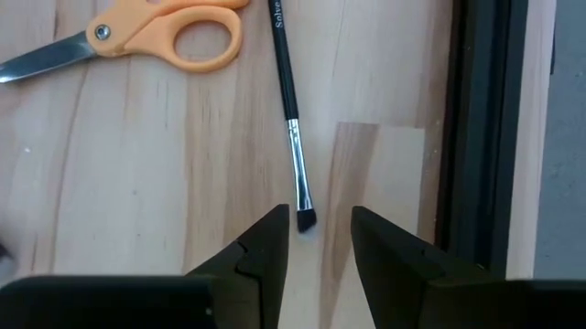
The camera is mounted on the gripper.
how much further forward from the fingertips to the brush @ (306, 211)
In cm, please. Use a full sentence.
Along the tool axis, the brush @ (306, 211) sits beyond the tool tip by 2.3 centimeters.
